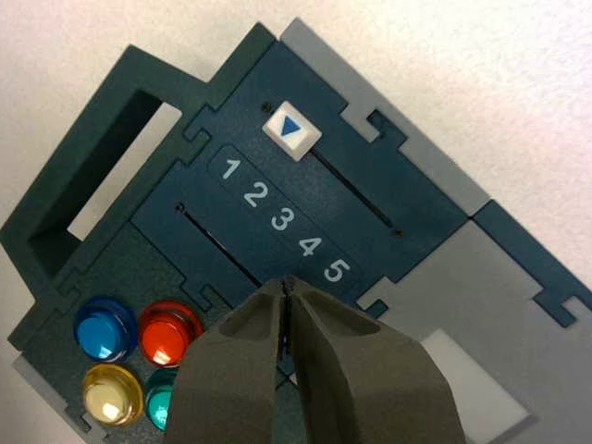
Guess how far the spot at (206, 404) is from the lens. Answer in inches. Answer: roughly 2.7 in
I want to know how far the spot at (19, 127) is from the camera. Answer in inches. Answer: roughly 10.3 in
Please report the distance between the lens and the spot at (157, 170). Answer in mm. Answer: roughly 164 mm
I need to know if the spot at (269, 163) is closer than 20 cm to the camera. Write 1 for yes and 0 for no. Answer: 1
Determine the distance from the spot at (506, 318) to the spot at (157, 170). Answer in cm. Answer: roughly 15.1 cm
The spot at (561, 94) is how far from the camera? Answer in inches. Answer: roughly 8.7 in
